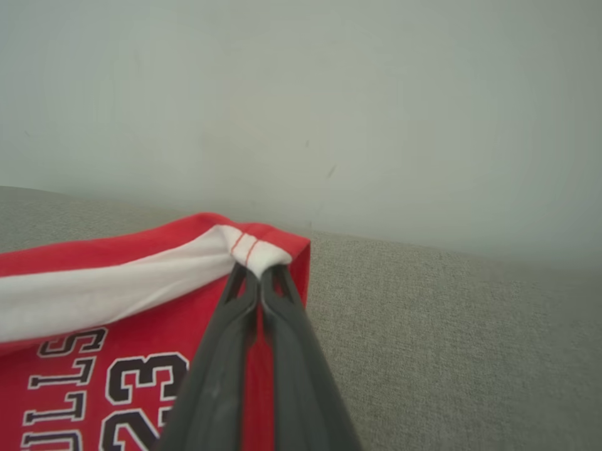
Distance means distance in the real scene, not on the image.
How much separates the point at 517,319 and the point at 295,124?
291 millimetres

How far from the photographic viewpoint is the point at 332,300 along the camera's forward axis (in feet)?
0.652

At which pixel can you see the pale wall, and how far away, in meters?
(371, 94), 0.340 meters

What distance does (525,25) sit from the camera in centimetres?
27.8

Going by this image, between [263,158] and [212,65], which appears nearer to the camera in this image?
[212,65]

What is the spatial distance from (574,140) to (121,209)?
445 mm

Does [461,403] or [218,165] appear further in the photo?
[218,165]

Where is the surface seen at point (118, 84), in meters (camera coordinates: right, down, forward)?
(-0.254, -0.197, 0.402)

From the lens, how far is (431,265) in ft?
0.768

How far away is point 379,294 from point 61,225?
0.263 m

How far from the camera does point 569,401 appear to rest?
0.157 m

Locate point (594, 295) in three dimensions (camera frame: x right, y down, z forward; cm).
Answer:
(19.9, 4.8, 22.1)

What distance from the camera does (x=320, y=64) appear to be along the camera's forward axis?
0.335m

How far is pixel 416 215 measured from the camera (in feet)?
1.344

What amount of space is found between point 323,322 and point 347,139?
252mm

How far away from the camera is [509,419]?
5.83 inches

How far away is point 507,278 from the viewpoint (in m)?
0.229

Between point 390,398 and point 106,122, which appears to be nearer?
point 390,398
